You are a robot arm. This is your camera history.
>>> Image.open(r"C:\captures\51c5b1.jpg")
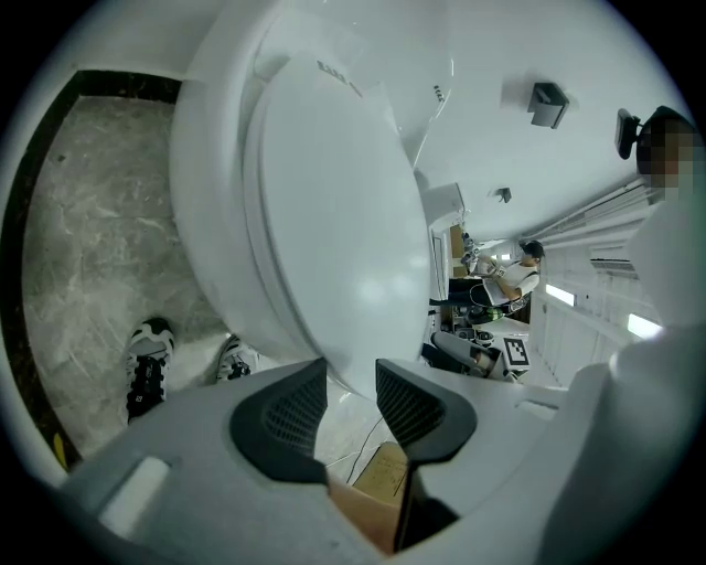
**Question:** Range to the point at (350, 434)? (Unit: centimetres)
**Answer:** 79.8 cm

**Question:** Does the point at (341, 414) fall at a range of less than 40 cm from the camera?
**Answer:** no

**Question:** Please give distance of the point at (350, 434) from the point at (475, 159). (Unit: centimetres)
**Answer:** 183.9 cm

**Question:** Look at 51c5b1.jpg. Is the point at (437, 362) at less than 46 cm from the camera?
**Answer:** yes

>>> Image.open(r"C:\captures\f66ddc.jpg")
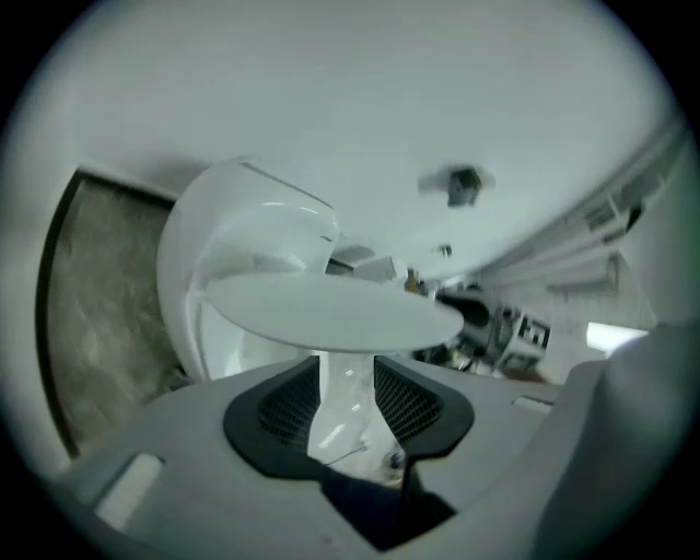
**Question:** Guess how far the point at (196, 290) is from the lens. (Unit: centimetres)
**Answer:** 21.1 cm

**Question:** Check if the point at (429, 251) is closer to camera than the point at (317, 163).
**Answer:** no

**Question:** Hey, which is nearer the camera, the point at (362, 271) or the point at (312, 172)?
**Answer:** the point at (312, 172)

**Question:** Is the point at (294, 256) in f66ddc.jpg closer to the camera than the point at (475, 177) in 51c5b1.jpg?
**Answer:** yes

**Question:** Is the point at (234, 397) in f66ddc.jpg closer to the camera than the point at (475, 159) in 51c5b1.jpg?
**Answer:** yes

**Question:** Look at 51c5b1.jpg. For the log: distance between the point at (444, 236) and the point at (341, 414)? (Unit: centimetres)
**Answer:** 118.4 cm

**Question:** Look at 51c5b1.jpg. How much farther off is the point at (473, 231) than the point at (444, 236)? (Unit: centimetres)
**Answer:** 161.9 cm

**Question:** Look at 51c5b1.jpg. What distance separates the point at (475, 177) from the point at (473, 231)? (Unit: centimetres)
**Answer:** 206.8 cm

